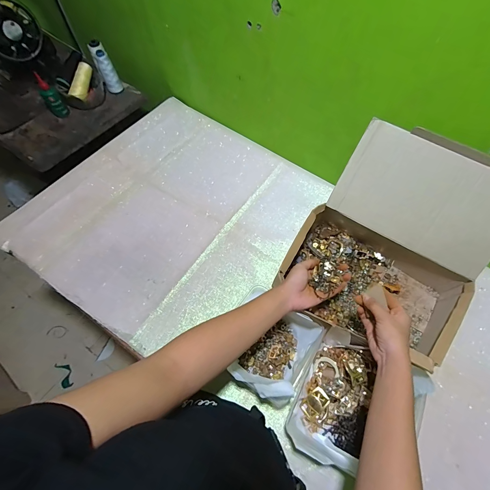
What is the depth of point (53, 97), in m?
0.751
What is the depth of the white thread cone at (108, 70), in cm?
83.1
